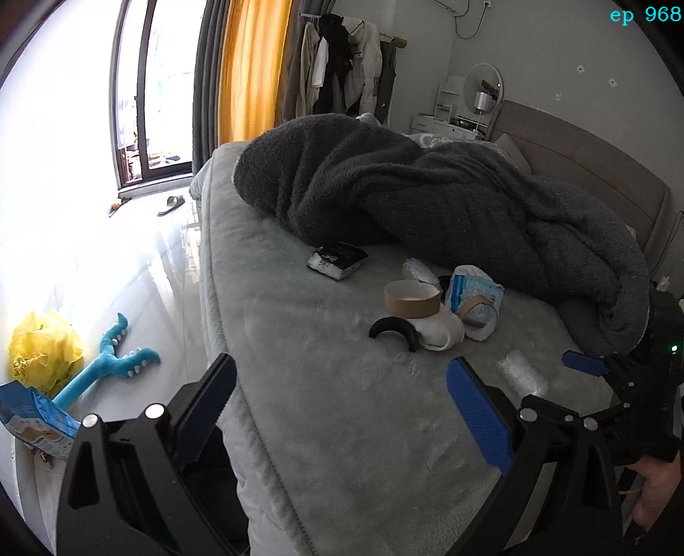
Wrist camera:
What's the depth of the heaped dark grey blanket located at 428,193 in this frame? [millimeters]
around 359 mm

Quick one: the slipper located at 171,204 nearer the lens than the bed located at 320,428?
no

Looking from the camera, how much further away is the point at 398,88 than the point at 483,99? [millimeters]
around 346 mm

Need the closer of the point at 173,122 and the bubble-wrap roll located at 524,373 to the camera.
the bubble-wrap roll located at 524,373

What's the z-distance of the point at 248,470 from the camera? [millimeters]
around 161 mm

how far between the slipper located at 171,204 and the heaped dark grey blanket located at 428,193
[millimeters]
around 1670 mm

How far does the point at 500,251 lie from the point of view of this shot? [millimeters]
around 365 mm

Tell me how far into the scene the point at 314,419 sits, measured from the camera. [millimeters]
around 186 mm

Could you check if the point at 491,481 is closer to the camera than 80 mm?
no

